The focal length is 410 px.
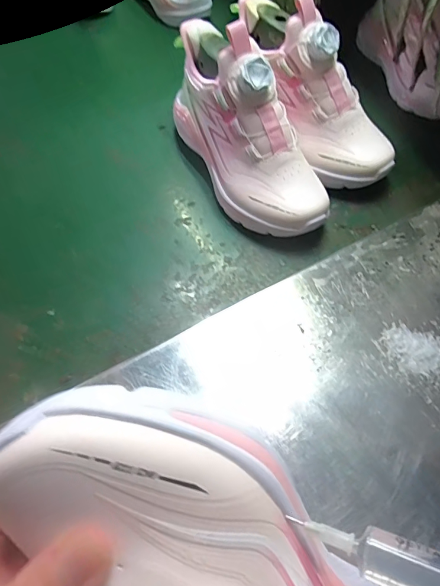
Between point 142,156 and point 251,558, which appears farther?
point 142,156

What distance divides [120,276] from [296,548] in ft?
0.921

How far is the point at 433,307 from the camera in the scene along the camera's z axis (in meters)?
0.349

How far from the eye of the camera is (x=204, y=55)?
0.393 m

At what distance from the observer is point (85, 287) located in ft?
1.237

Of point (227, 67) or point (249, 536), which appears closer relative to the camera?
point (249, 536)

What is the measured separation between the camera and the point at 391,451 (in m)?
0.292

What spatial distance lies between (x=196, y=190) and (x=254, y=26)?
175mm

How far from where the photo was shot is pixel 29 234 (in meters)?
0.404

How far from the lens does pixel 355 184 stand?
1.385 feet

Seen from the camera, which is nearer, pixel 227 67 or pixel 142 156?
pixel 227 67

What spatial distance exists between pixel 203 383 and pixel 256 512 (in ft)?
0.531

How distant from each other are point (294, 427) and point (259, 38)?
0.381 metres

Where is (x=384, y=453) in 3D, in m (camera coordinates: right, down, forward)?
(0.115, 0.113, 0.291)

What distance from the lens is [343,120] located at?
1.358 feet

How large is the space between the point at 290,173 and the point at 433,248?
14.8 cm

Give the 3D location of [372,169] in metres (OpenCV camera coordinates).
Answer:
(0.152, -0.123, 0.411)

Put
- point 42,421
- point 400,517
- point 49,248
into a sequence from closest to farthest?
point 42,421
point 400,517
point 49,248

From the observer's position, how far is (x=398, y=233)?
1.267ft

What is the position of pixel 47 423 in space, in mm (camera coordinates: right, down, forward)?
(-57, 44, 138)

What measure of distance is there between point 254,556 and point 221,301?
0.247 metres

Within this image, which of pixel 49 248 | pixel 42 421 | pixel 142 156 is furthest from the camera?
pixel 142 156

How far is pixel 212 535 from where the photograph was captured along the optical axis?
0.461ft
